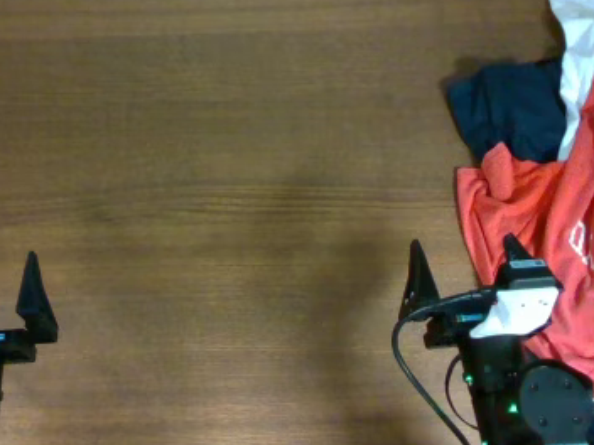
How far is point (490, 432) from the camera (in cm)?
67.4
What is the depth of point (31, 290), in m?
0.718
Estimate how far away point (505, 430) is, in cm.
64.0
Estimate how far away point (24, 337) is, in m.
0.739
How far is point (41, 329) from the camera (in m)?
0.724
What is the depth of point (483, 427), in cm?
68.2
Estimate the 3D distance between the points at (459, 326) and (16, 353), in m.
0.408
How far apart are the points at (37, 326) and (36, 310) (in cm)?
2.2
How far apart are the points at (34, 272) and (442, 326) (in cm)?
39.0
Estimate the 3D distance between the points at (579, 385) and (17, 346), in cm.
47.4
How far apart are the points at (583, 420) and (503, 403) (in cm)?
6.0
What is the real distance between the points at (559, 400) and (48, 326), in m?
0.444
